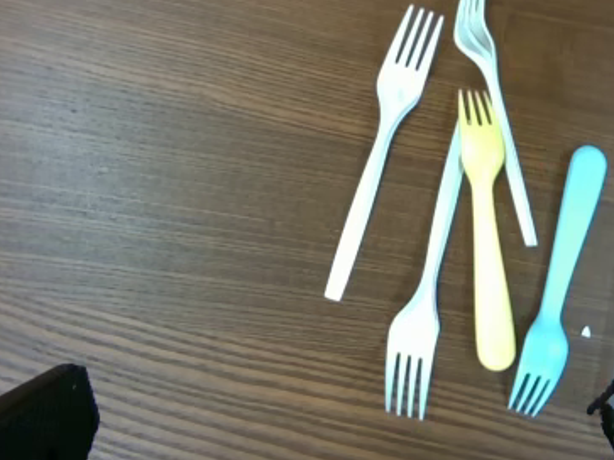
Prompt: During a left-to-right gripper sweep in the camera's view, is the yellow fork near [479, 125] reached before or after the gripper's present spot?
Response: after

Prompt: Swinging the camera to the right, is the yellow fork near [479, 125] lost from view later or earlier than the middle of the current shot?
Response: later

